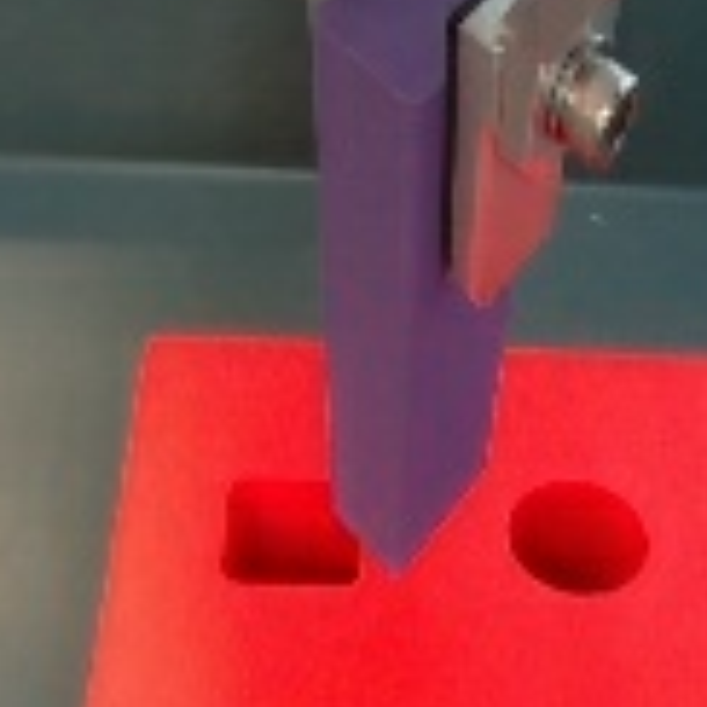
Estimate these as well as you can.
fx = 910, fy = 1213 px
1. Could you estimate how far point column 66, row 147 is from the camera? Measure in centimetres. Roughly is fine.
37 cm
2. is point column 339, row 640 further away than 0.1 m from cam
Yes
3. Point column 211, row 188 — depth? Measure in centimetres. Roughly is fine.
37 cm
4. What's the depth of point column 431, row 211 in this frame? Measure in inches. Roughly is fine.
5 in
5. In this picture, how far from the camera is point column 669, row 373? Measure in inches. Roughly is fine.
10 in
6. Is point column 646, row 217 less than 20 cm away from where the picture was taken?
No
